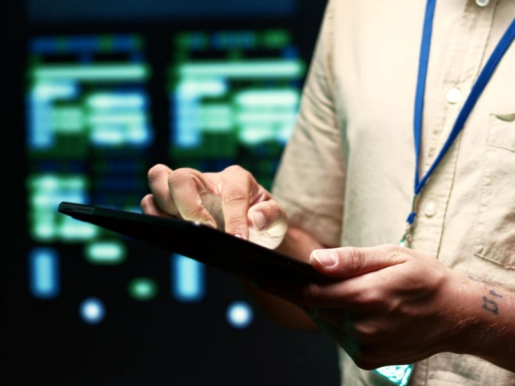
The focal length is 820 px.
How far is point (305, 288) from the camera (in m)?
0.592
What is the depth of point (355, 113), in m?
0.764
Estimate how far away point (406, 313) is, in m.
0.606
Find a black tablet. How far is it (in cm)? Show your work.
Location: (199, 243)
Endpoints: (60, 204), (326, 280)
Span in pixels = √((326 − 60)² + (280 − 204)²) = 277 px
Actual span ≈ 19.5 cm
Distance from the camera = focal length × actual span ÷ span in pixels = 820 × 19.5 ÷ 277 = 57.7 cm
